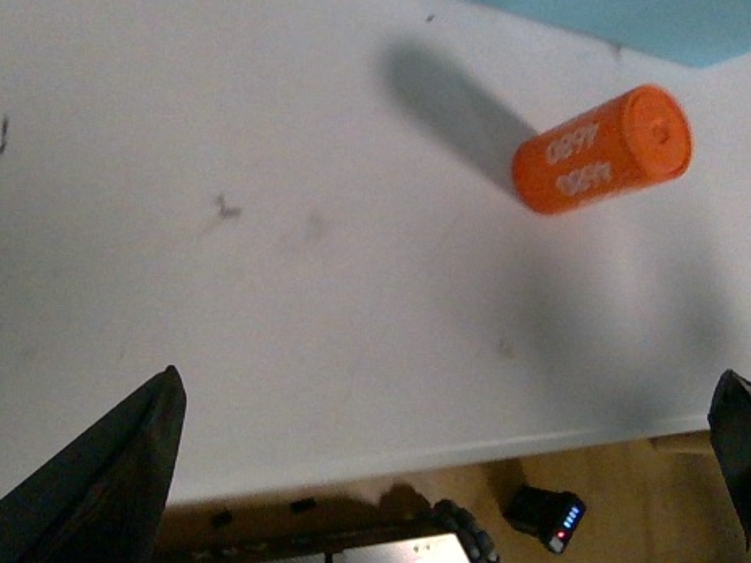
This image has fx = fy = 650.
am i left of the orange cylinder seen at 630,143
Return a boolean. true
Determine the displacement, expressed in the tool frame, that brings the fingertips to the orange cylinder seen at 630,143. 4.0 inches right; 1.3 inches down; 7.4 inches forward
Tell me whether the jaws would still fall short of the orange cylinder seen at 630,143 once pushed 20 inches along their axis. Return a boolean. false
